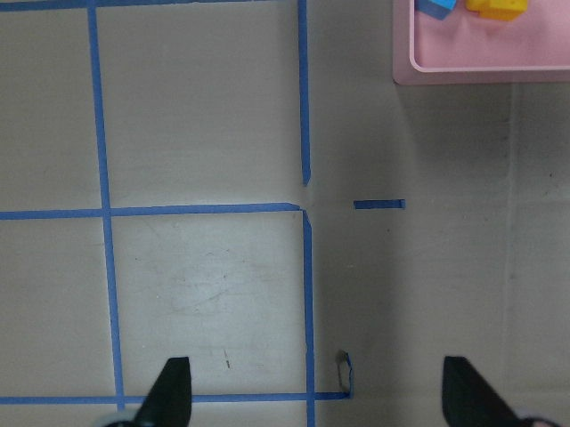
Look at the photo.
the point at (140, 227) camera range (m): 0.498
camera-to-point at (109, 237) distance (m): 0.500
the point at (507, 245) depth value (m): 0.493
range to the point at (23, 148) (m): 0.490
